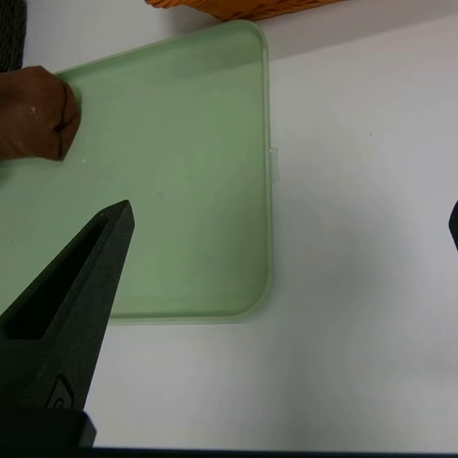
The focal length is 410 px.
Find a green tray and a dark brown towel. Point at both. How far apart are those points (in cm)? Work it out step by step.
Green tray: at (167, 151), depth ≈ 38.3 cm
Dark brown towel: at (18, 109), depth ≈ 39.2 cm
Difference in the image plane ≈ 15.2 cm
Depth difference = 39.2 - 38.3 = 0.9 cm
Straight-line distance = √(difference in the image plane² + depth difference²) = √(15.2² + 0.9²) = 15.2 cm
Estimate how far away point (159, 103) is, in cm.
40.0
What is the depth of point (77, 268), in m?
0.091
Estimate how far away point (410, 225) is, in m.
0.293
